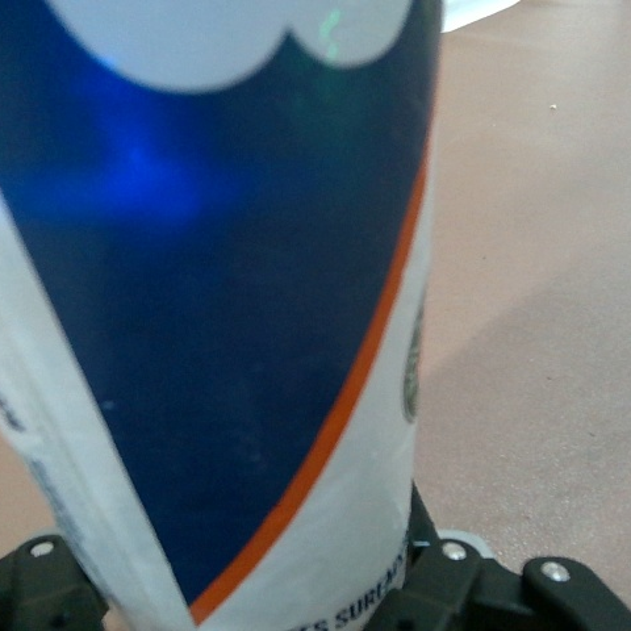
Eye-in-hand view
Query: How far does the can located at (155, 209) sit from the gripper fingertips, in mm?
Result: The gap between the jaw tips and the can located at (155, 209) is about 136 mm.
